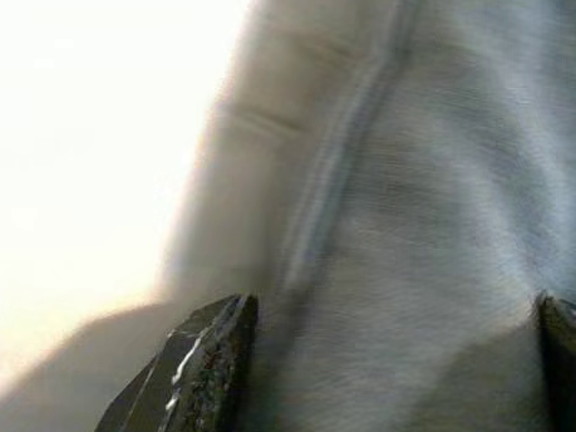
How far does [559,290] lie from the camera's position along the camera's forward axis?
10.3cm

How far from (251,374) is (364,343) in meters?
0.022

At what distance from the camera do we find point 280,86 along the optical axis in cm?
13.2

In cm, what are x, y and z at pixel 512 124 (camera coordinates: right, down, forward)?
(4.6, -1.9, 10.3)

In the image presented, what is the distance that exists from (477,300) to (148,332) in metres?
0.068

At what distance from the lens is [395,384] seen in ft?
0.281

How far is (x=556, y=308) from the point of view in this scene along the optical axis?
9.3cm

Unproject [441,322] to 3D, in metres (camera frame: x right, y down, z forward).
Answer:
(0.028, 0.019, 0.090)

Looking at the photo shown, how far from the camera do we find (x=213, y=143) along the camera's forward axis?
124 mm

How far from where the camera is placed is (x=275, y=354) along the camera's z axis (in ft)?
0.307

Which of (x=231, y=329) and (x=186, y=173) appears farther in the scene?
(x=186, y=173)

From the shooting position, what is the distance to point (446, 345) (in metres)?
0.089

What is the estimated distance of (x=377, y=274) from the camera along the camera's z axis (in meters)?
0.094

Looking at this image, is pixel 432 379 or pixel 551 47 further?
pixel 551 47

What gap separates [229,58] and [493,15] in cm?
6.3

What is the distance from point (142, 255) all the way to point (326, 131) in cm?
4.8

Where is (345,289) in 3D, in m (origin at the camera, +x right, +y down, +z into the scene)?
(0.011, 0.014, 0.094)

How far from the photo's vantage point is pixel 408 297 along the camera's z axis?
9.1cm

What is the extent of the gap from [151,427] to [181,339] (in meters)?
0.017

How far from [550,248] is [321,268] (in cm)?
4.8

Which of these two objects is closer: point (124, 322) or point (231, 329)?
point (231, 329)
